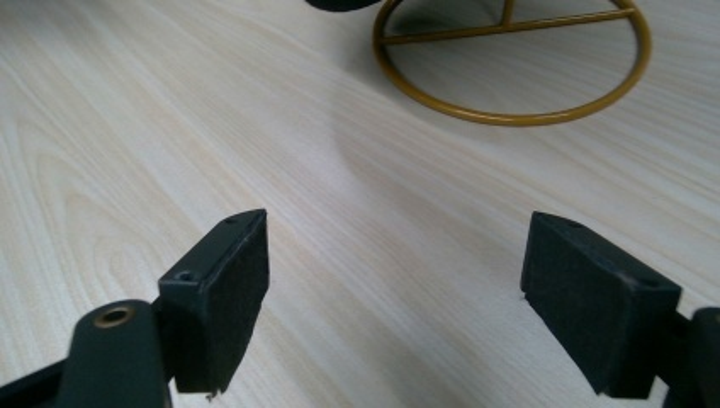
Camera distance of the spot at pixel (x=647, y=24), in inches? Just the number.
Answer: 8.4
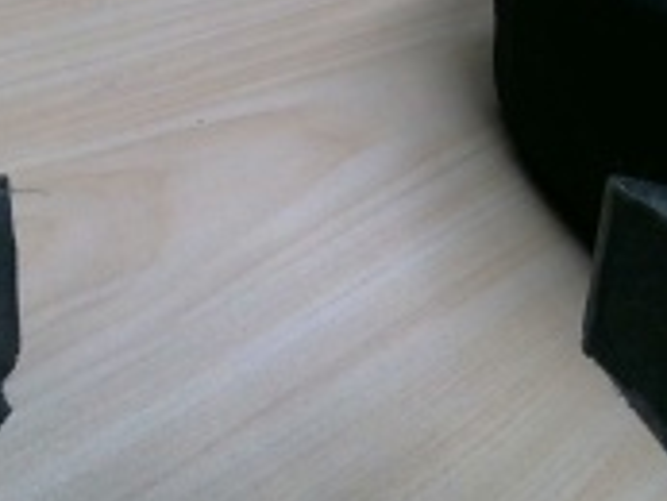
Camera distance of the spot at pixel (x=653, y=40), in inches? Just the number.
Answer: 7.7
